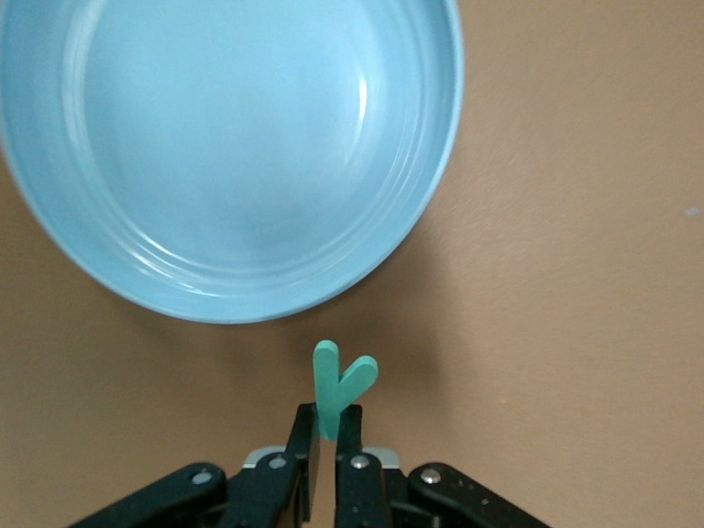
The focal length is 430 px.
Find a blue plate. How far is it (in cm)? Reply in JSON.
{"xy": [228, 158], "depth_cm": 19.7}
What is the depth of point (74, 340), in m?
0.222
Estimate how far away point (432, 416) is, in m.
0.206
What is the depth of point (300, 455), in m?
0.125
